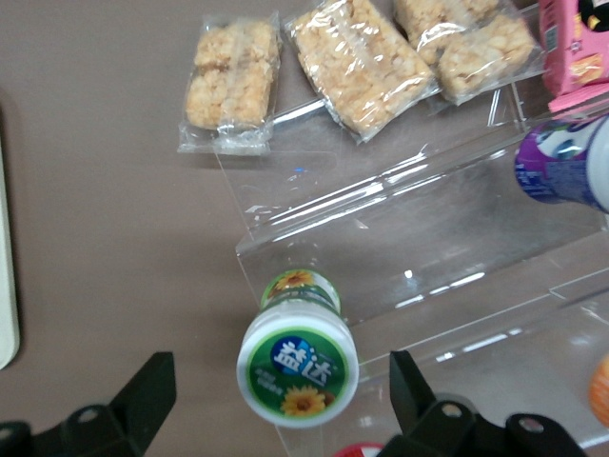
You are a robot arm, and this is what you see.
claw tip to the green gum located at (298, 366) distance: 0.9 centimeters
